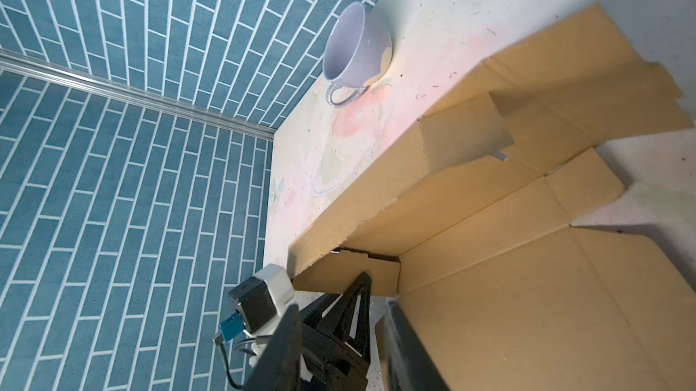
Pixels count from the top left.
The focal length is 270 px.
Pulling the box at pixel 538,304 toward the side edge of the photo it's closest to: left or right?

right

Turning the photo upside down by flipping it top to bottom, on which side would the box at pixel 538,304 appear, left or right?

right

